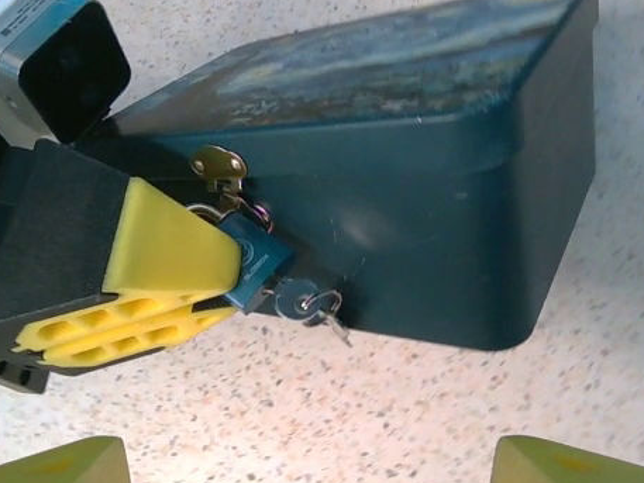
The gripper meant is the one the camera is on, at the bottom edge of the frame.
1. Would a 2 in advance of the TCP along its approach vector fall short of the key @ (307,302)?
Yes.
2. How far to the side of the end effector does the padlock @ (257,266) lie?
Left by 0.6 in.
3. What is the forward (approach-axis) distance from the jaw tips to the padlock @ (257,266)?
3.1 in.
